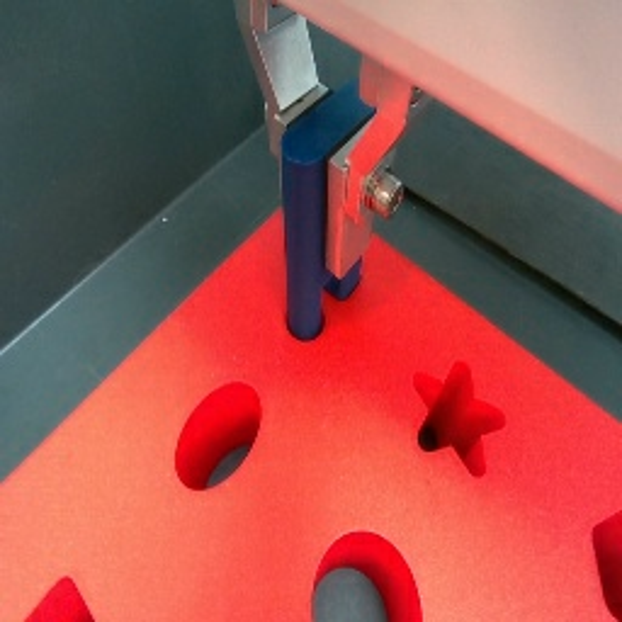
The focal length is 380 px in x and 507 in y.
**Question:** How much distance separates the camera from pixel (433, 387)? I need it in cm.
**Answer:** 16.3 centimeters.

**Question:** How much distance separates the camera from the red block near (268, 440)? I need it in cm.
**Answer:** 14.5 centimeters.

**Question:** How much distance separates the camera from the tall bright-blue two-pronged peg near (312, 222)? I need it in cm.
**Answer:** 12.7 centimeters.

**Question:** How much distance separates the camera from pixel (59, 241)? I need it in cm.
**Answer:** 22.6 centimeters.

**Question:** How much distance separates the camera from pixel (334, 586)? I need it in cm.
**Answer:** 16.5 centimeters.

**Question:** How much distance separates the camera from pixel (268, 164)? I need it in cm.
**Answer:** 30.1 centimeters.

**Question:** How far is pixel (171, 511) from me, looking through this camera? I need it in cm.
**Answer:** I'd say 13.2 centimeters.

